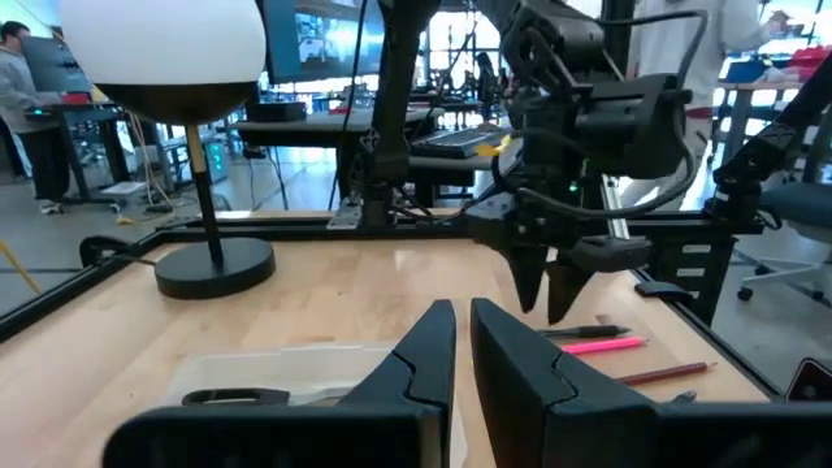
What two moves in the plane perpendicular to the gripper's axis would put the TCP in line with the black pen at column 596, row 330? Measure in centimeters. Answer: The in-plane displacement from the gripper axis to the black pen at column 596, row 330 amounts to 17.3 centimeters right and 18.4 centimeters down.
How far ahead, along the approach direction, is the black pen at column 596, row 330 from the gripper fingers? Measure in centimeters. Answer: Looks like 28.3 centimeters.
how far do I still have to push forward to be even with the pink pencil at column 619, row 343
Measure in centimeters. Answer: About 26.3 centimeters along the axis.
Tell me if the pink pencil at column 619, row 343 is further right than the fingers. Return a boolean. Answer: True
